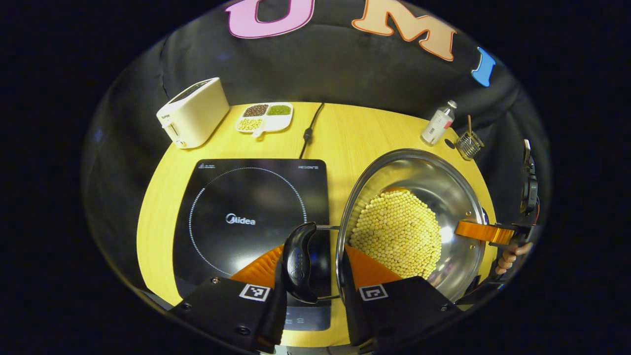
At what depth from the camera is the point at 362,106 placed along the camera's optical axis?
0.479 m

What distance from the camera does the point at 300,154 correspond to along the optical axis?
33.2cm

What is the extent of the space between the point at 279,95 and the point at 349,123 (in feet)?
0.816

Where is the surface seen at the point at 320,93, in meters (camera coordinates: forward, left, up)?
(0.429, -0.012, 0.312)

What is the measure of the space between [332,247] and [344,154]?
0.744 ft

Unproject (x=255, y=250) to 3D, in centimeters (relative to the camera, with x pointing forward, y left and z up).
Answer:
(18.3, 8.3, -10.8)

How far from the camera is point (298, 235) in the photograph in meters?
0.123

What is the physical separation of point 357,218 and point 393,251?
0.074 meters

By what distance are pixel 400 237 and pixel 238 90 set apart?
0.601 m

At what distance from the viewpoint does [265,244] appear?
190mm

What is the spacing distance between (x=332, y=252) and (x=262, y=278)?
13.6 centimetres

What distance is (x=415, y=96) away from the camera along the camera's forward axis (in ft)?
1.296

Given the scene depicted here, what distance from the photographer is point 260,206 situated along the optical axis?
0.221 meters

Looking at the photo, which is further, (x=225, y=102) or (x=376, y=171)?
(x=225, y=102)

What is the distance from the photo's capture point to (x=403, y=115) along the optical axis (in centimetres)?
48.4

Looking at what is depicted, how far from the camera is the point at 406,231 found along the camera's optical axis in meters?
0.188

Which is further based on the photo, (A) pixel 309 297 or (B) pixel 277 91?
(B) pixel 277 91

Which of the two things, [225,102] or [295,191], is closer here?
[295,191]

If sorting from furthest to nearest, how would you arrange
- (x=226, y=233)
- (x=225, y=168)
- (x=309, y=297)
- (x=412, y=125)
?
(x=412, y=125) → (x=225, y=168) → (x=226, y=233) → (x=309, y=297)

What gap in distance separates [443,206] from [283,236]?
268 millimetres

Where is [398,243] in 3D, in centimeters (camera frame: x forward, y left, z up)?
(17.7, -11.2, -9.8)

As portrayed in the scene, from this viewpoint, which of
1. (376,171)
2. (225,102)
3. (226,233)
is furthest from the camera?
(225,102)

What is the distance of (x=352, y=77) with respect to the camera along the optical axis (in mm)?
367
